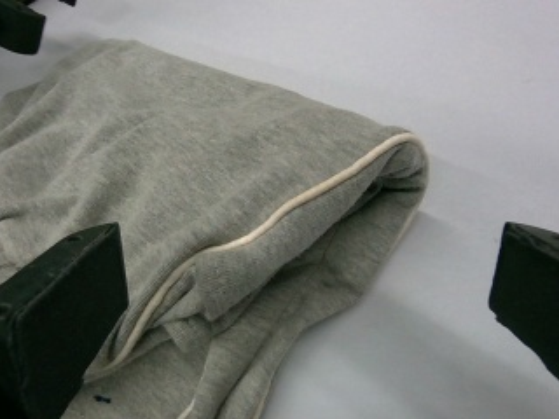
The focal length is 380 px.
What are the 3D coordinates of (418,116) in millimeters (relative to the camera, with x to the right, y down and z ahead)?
(68, -46, 186)

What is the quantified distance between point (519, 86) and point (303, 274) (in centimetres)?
14.2

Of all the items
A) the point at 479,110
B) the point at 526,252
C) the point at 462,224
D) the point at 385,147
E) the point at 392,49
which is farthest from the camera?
the point at 392,49

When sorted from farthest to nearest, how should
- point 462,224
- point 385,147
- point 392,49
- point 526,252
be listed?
point 392,49 → point 462,224 → point 385,147 → point 526,252

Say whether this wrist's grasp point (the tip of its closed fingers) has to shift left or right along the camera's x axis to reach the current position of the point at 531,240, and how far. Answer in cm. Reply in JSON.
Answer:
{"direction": "right", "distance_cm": 4.6}

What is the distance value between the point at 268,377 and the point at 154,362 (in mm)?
43

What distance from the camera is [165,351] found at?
0.14m

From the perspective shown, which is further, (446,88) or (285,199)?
(446,88)

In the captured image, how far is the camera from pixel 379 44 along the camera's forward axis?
221 millimetres

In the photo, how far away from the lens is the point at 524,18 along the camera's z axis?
20.9 centimetres

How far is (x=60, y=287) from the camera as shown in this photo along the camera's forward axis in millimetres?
64

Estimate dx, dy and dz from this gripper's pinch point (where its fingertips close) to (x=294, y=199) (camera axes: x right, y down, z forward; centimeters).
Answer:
(-0.2, -0.9, 0.6)

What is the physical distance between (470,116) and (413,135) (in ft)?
0.25

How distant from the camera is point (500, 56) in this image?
0.20 m

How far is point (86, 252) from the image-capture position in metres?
0.07

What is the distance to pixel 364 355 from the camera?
0.13 meters

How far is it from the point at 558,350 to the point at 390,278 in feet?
0.24

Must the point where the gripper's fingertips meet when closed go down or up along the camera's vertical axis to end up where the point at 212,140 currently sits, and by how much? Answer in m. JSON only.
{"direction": "up", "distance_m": 0.034}

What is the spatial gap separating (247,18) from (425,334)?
23.2cm

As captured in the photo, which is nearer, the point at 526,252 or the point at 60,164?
the point at 526,252

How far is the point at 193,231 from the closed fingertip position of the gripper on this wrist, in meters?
0.04

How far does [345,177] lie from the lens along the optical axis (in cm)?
11.9

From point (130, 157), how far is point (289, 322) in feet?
0.32

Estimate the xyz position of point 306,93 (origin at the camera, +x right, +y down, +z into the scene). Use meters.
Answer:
(0.015, -0.064, 0.210)

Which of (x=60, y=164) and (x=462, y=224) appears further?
(x=60, y=164)

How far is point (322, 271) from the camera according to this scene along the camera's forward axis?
0.483 ft

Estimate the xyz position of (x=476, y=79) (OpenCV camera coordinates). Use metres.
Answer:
(0.099, -0.066, 0.192)
